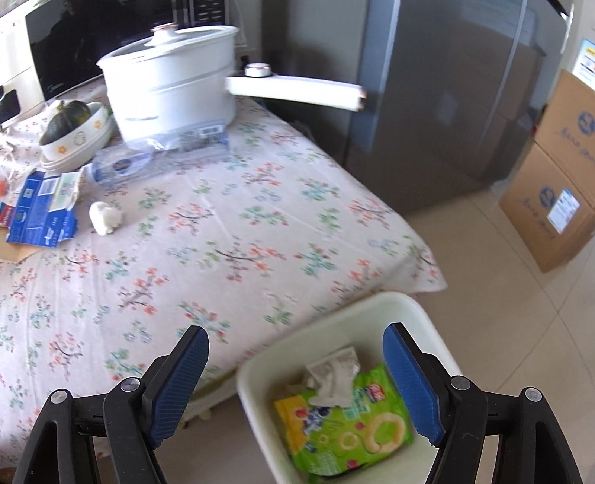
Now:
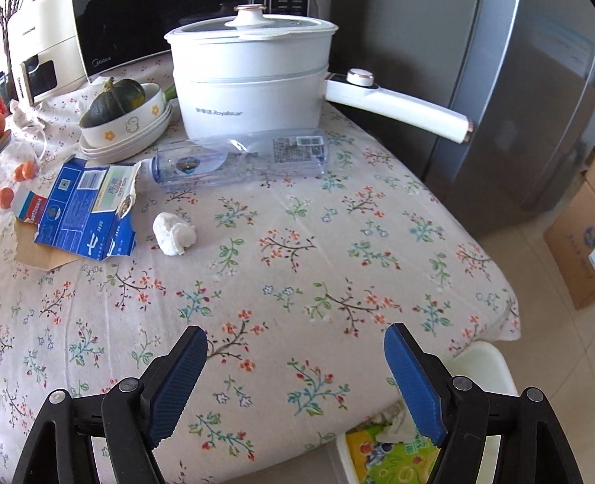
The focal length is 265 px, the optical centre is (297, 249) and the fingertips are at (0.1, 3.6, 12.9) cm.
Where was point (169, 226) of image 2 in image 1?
[100, 211]
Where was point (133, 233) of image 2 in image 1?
[76, 221]
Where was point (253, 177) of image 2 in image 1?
[173, 168]
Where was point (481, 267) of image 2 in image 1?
[377, 218]
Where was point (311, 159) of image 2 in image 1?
[213, 145]
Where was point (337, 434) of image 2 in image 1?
[223, 368]
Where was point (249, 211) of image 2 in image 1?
[165, 194]
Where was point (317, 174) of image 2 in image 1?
[225, 158]
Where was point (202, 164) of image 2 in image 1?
[134, 163]
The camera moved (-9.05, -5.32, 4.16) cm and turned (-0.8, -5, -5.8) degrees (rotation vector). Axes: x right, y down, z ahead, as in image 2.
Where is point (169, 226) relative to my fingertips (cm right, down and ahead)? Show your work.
Same point in image 1: (100, 211)
Lens distortion: too large to triangulate
Depth by eye: about 24.7 cm
Right of the camera: about -13.0 cm
Down from the camera: about -2.4 cm
From the fingertips = (right, down, depth) - fingertips = (-13.0, -2.4, 24.7) - (0.1, 3.6, 12.9) = (-13.1, -6.0, 11.8) cm
Is that point where the fingertips would close? no
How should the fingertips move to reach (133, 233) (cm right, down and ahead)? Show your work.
Same point in image 1: (76, 221)
Lens distortion: too large to triangulate
Depth by eye: about 24.4 cm
Right of the camera: about -17.5 cm
Down from the camera: about -1.7 cm
From the fingertips = (right, down, depth) - fingertips = (-17.5, -1.7, 24.4) - (0.1, 3.6, 12.9) = (-17.6, -5.3, 11.5) cm
Is that point where the fingertips would close? no
